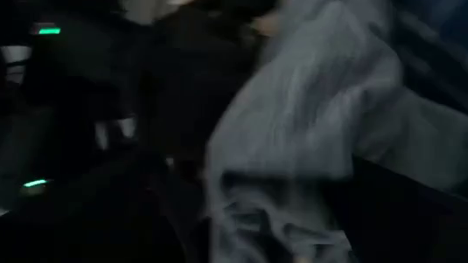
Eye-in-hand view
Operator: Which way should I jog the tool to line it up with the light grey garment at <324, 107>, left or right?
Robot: right
